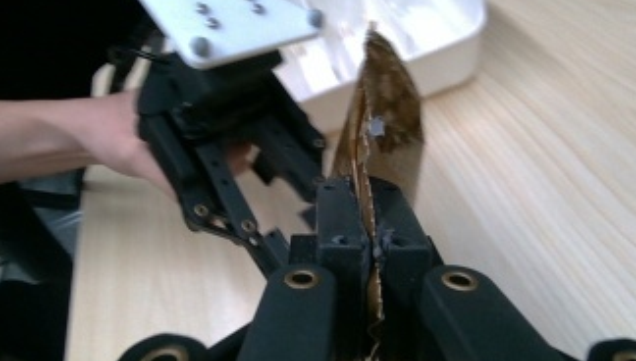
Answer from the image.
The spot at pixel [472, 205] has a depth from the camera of 27.6 cm.
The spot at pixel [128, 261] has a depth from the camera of 33.3 cm.
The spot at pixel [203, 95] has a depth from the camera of 19.8 cm.
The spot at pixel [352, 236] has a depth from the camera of 8.1 cm.
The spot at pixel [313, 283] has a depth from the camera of 7.0 cm.
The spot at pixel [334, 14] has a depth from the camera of 41.0 cm.
